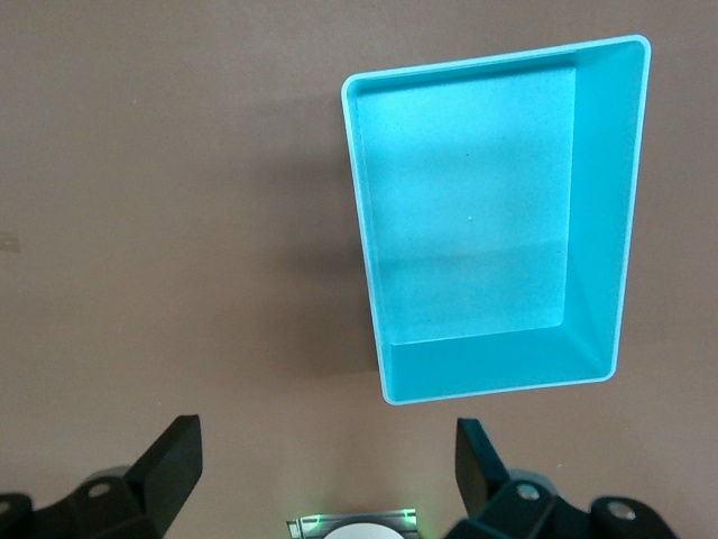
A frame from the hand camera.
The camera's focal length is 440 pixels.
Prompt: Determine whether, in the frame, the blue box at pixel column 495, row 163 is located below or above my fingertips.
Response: above

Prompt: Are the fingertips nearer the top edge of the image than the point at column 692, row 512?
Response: yes

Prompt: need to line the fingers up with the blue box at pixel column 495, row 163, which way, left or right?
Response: right

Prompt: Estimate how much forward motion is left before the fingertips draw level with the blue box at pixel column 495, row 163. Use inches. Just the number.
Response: 12.3

